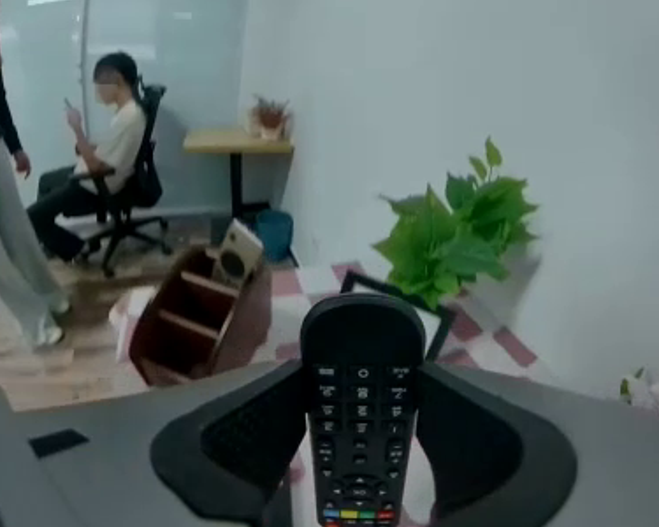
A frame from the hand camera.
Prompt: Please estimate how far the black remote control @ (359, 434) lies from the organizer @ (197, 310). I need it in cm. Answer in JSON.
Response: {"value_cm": 28.5}

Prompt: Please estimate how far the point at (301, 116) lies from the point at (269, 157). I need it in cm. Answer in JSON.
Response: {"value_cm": 71.9}

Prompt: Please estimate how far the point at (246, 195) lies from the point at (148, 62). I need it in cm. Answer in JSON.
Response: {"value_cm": 117.9}

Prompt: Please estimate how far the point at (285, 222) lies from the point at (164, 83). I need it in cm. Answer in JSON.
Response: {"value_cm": 125.4}

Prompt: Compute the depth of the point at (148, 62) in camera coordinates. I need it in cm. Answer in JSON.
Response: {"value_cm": 128.1}

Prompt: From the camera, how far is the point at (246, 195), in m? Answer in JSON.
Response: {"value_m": 2.033}

